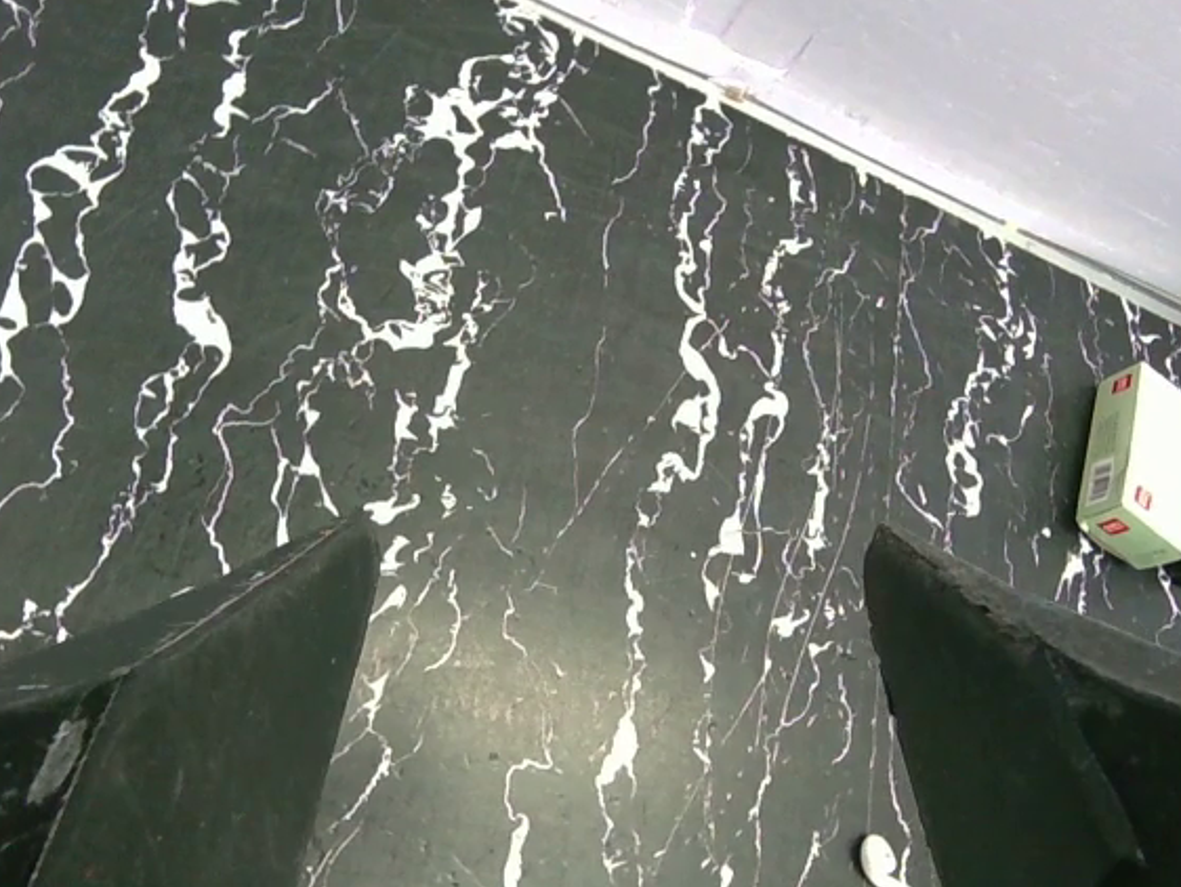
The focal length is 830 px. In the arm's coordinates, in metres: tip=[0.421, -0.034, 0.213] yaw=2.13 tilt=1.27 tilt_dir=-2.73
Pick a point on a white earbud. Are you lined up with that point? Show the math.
White earbud: pixel (877, 854)
Going straight down, the gripper lands at: (412, 645)
Gap right in the picture ≈ 0.207 m
Gap up in the picture ≈ -0.081 m
Picture right, in the arm's axes = (cos(yaw), sin(yaw)) = (cos(2.13), sin(2.13)) = (-0.531, 0.848)
Picture up, in the arm's axes = (-sin(yaw), cos(yaw)) = (-0.848, -0.531)
Move = gap right × picture right + gap up × picture up = 0.207 × (-0.531, 0.848) + (-0.081) × (-0.848, -0.531) = (-0.041, 0.219) m
Goal = tip + move = (0.421, -0.034) + (-0.041, 0.219) = (0.380, 0.185) m
Distance to move = √((-0.041)² + 0.219²) = 0.223 m
Lined up (within 0.02 m)? 0.223 ≥ 0.02, so no
